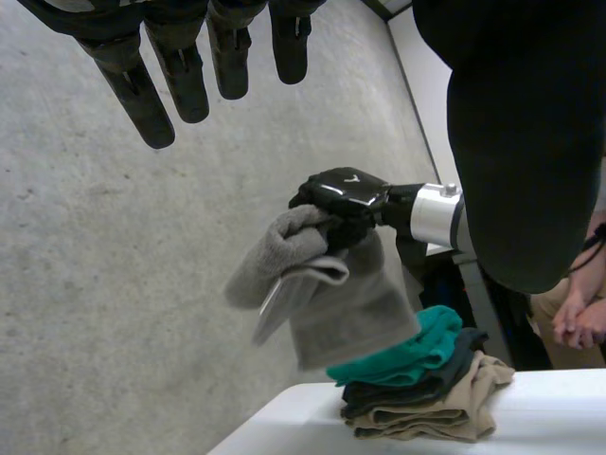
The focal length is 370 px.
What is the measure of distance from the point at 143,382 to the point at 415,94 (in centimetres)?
245.8

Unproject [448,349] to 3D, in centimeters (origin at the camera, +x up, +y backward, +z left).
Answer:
(-18.5, -57.6, -22.5)

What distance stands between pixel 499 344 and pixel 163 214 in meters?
1.45

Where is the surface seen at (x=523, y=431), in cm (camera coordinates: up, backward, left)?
(-27.6, -50.5, -30.1)

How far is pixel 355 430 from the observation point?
62.2 cm

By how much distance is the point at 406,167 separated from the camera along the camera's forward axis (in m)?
2.20

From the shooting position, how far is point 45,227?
63.1cm

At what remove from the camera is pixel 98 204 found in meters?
0.71

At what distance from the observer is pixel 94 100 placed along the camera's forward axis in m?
0.76

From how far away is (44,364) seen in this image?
0.58 meters

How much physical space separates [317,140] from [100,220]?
92.7cm

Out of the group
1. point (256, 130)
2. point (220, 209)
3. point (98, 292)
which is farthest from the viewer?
point (256, 130)

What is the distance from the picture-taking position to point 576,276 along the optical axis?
1.11 metres

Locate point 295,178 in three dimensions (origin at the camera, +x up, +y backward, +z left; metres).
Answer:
(0.177, -1.268, 0.027)

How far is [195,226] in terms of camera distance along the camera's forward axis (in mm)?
883

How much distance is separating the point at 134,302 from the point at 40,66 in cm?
48.2

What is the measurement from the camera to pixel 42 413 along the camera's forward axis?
1.841ft

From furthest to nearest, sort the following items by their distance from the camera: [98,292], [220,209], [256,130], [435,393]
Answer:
[256,130] > [220,209] > [98,292] > [435,393]

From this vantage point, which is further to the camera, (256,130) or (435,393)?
(256,130)

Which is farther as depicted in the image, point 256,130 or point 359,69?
point 359,69

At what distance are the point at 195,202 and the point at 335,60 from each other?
4.115ft

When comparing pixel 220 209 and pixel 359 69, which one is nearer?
pixel 220 209

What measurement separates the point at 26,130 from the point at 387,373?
747 millimetres
